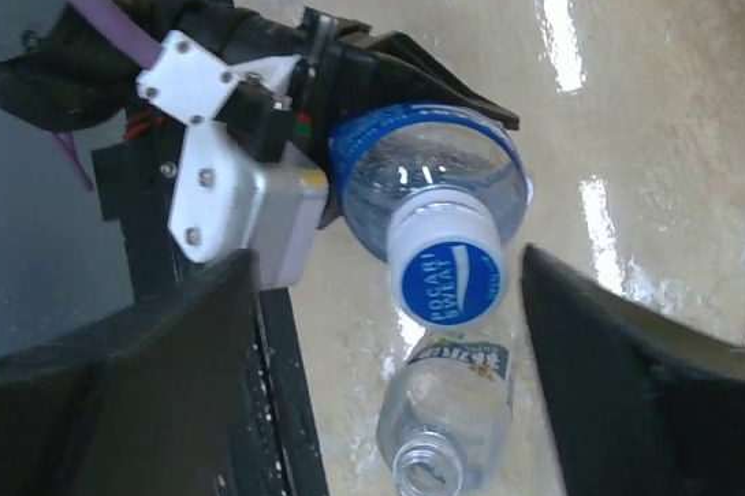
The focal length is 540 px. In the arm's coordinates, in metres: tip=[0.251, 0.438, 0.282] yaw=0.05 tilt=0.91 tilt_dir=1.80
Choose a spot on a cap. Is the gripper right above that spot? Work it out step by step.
Cap: at (444, 252)
Spot straight below the gripper: (385, 255)
Gap right in the picture ≈ 0.018 m
Gap up in the picture ≈ 0.002 m
Picture right, in the arm's axes = (cos(yaw), sin(yaw)) = (cos(0.05), sin(0.05)) = (0.999, 0.050)
Picture up, in the arm's axes = (-sin(yaw), cos(yaw)) = (-0.050, 0.999)
Move = gap right × picture right + gap up × picture up = 0.018 × (0.999, 0.050) + 0.002 × (-0.050, 0.999) = (0.018, 0.003) m
New position = tip + move = (0.251, 0.438) + (0.018, 0.003) = (0.269, 0.441) m
Distance to move = √(0.018² + 0.003²) = 0.018 m
Lined up (within 0.02 m)? 0.018 < 0.02, so yes
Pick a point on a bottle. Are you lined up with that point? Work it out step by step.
Bottle: at (432, 183)
Spot straight below the gripper: (385, 255)
Gap right in the picture ≈ 0.012 m
Gap up in the picture ≈ 0.019 m
Picture right, in the arm's axes = (cos(yaw), sin(yaw)) = (cos(0.05), sin(0.05)) = (0.999, 0.050)
Picture up, in the arm's axes = (-sin(yaw), cos(yaw)) = (-0.050, 0.999)
Move = gap right × picture right + gap up × picture up = 0.012 × (0.999, 0.050) + 0.019 × (-0.050, 0.999) = (0.011, 0.020) m
New position = tip + move = (0.251, 0.438) + (0.011, 0.020) = (0.262, 0.458) m
Distance to move = √(0.011² + 0.020²) = 0.023 m
Lined up (within 0.02 m)? 0.023 ≥ 0.02, so no
